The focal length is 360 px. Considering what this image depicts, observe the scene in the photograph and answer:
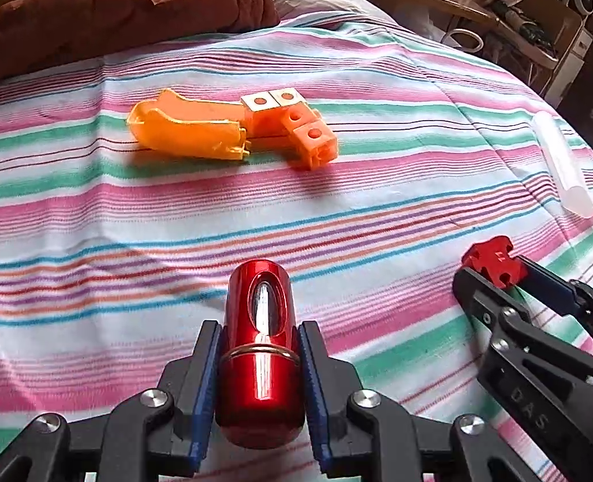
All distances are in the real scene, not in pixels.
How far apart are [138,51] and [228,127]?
151 millimetres

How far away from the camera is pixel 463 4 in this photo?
0.77m

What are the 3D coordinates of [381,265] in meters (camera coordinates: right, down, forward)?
(0.044, 0.013, 0.181)

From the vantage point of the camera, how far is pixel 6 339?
10.6cm

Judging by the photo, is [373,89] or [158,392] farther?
[373,89]

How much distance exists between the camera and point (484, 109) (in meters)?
0.35

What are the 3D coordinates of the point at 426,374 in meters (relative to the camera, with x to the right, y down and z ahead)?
(0.061, 0.061, 0.148)

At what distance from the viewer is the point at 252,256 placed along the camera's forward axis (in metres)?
0.17

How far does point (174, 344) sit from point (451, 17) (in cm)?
109.8

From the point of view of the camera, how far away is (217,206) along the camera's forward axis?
0.18 meters

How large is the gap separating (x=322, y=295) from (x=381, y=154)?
0.408 feet

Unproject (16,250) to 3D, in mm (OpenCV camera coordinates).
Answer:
(-132, 5, 131)

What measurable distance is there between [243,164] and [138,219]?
70 mm

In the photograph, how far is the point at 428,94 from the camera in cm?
32.0

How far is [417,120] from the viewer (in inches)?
11.01

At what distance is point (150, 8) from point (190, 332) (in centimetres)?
26.8

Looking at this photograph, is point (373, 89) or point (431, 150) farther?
point (373, 89)

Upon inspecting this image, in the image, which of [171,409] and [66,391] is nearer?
[171,409]

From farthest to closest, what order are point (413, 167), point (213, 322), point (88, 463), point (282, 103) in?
1. point (413, 167)
2. point (282, 103)
3. point (213, 322)
4. point (88, 463)

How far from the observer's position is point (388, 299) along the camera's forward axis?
170 millimetres

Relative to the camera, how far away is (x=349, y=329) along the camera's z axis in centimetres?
15.5

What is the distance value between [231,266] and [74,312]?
2.88 inches

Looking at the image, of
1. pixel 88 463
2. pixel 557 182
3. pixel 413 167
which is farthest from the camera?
pixel 557 182
